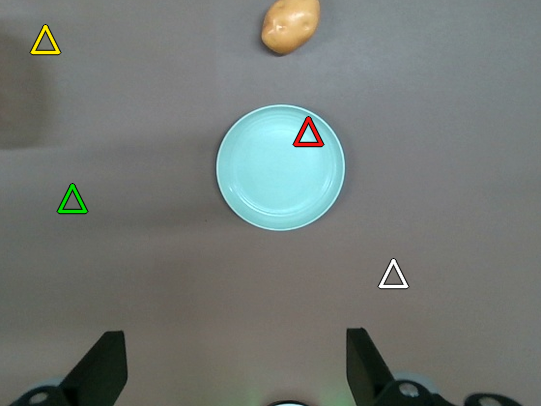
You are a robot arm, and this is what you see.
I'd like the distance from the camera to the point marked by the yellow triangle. 54.2 cm
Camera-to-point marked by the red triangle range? 57.4 cm
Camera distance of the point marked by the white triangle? 65.6 cm
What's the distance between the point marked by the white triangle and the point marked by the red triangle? 29.2 cm
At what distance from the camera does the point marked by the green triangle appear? 61.3 cm
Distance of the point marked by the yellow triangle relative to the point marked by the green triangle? 24.9 cm
